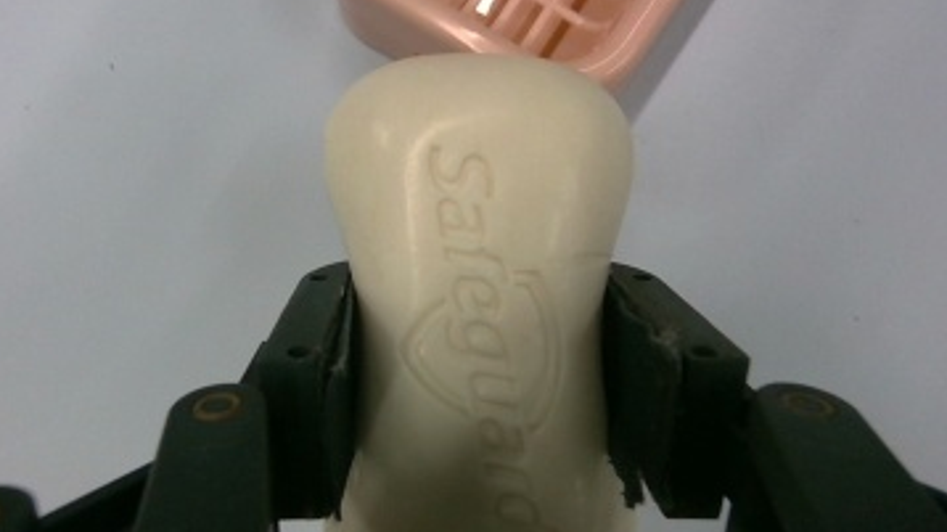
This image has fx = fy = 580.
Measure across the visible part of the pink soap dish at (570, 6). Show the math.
True size: about 8.0 cm
Edges: (345, 18), (667, 18)
Size in the image = 667 - 345 = 322 px
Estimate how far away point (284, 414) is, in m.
0.071
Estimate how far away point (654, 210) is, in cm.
15.7
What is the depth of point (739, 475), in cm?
6.9
